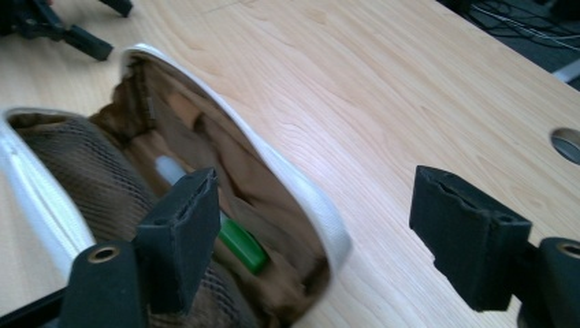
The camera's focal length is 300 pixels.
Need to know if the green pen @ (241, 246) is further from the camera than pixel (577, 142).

no

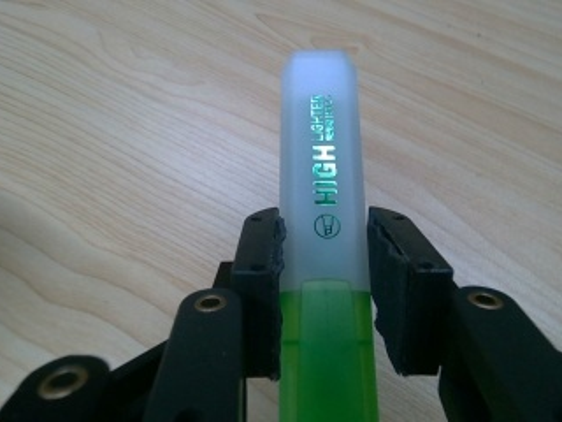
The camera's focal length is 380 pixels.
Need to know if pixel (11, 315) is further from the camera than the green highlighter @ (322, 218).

yes

